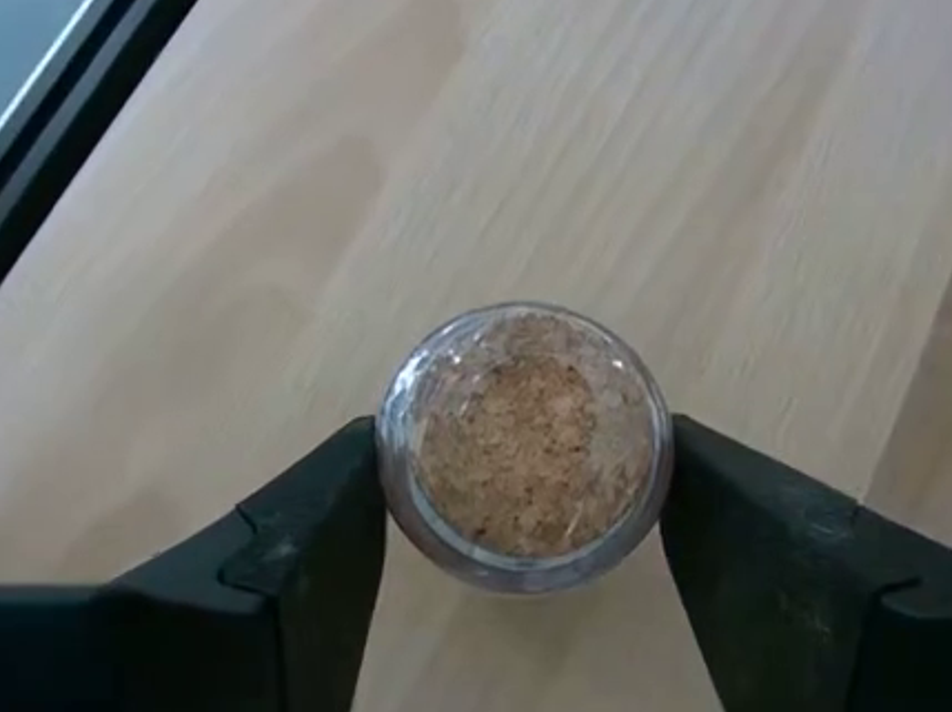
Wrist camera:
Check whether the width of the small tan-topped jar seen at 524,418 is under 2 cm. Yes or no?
no
